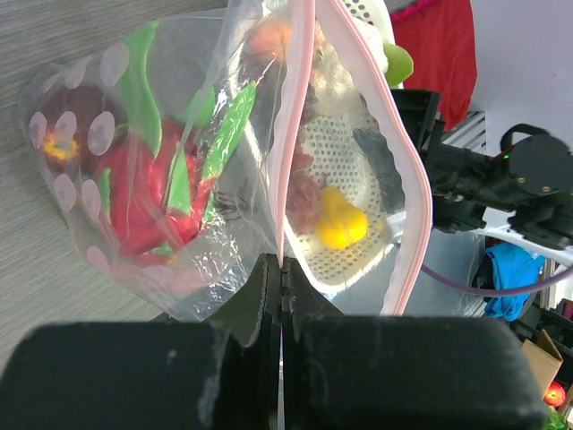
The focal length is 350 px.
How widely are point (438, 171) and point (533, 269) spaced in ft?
2.287

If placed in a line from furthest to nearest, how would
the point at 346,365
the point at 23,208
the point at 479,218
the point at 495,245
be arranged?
the point at 495,245 → the point at 479,218 → the point at 23,208 → the point at 346,365

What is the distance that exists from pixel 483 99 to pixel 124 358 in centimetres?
88.9

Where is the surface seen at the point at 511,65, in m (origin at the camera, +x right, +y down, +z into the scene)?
(0.437, -0.294, 0.677)

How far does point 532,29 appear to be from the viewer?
2.032ft

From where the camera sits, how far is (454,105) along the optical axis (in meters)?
0.635

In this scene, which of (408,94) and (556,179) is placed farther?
(408,94)

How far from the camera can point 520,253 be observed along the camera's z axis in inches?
34.16

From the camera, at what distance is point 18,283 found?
32.6 cm

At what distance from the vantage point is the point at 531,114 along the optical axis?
2.304ft

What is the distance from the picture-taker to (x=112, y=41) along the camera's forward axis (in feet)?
1.079

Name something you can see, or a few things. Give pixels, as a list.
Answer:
- zip-top bag (224, 206)
- white basket (336, 152)

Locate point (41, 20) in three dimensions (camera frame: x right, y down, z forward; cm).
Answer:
(-20.8, -16.7, 29.5)

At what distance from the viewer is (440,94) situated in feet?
1.234

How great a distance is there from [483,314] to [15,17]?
1.164m

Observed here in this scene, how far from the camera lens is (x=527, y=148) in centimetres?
32.7

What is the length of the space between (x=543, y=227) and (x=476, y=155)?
103 mm

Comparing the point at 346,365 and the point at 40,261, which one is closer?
the point at 346,365
